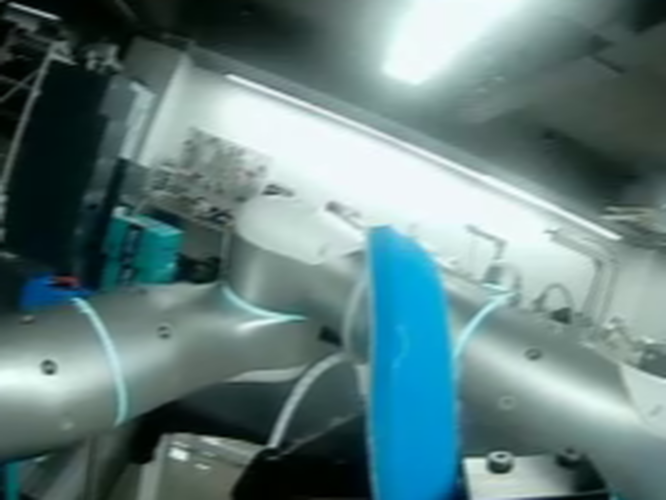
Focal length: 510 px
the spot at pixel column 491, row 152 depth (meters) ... 4.90
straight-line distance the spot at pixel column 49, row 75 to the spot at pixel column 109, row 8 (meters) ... 3.75
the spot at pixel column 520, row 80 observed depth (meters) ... 3.32
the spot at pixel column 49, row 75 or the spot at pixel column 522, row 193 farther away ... spot at pixel column 522, row 193
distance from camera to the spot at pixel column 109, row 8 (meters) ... 4.50
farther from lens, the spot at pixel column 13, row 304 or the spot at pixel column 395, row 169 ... spot at pixel column 395, row 169
